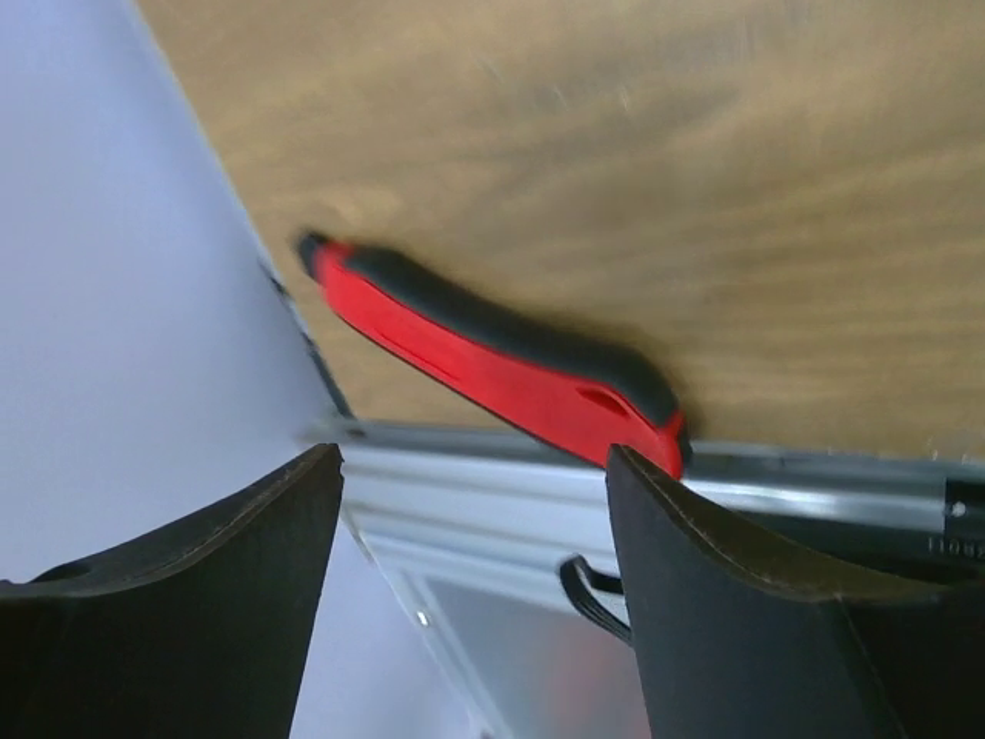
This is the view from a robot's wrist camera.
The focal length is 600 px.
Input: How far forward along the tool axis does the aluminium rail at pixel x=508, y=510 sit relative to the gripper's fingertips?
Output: Around 4.6 cm forward.
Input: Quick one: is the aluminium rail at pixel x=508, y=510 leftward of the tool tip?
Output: no
